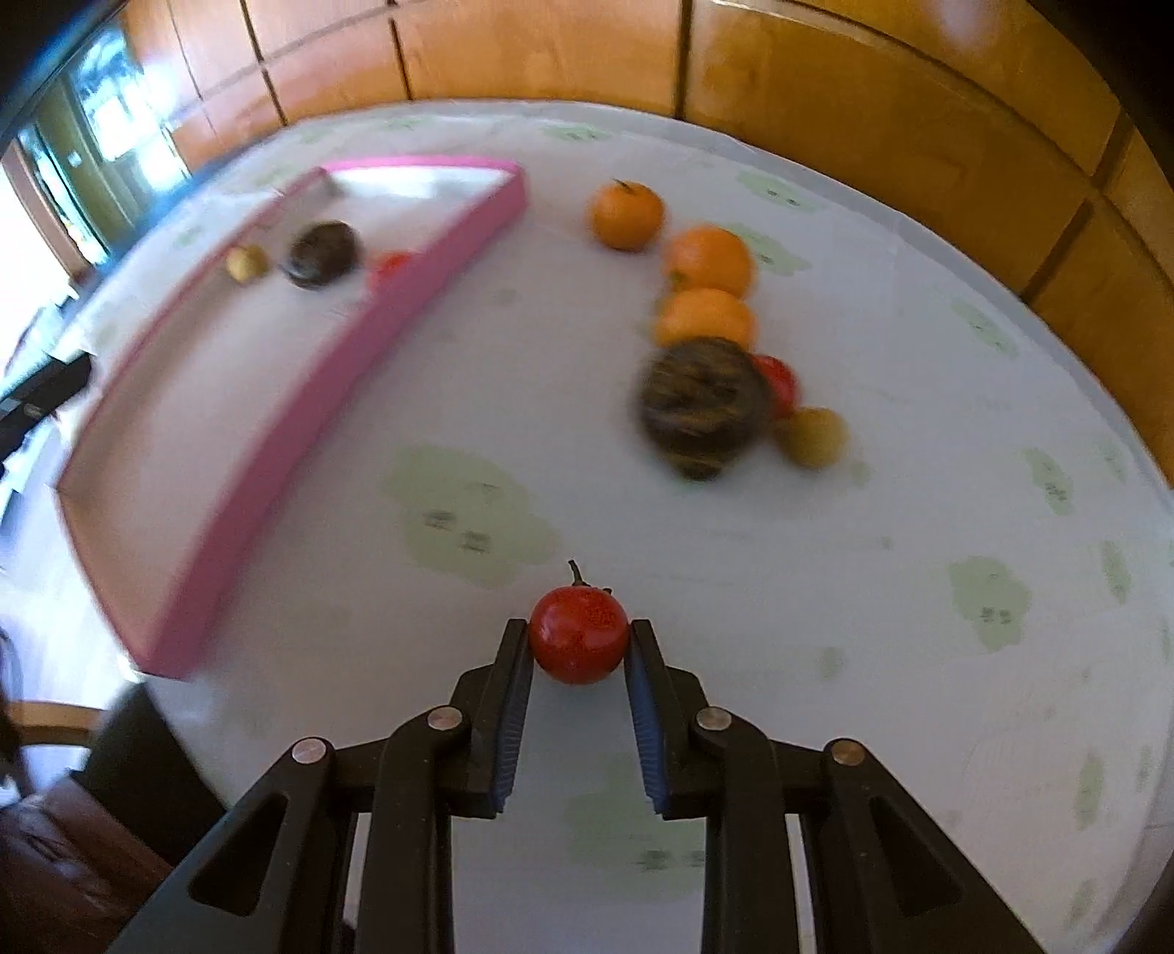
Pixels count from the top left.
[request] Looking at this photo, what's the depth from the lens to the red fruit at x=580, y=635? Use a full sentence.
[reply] The range from the camera to the red fruit at x=580, y=635 is 4.2in.
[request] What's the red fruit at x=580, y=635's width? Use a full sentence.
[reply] A grasp on the red fruit at x=580, y=635 requires a jaw opening of about 1.0in.
